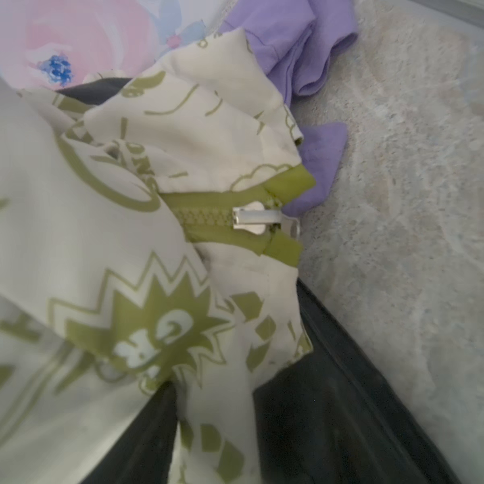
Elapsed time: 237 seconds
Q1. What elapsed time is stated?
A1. 237 seconds

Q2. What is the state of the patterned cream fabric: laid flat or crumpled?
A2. Crumpled

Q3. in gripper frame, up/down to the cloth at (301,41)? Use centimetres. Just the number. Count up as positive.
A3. +11.7

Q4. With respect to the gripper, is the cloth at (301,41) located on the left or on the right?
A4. right

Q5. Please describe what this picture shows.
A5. A cream fabric item with an olive-green print and a zipper lies beside purple fabric and dark material on a mottled grey-beige surface.

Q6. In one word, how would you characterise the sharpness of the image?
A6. Blurry

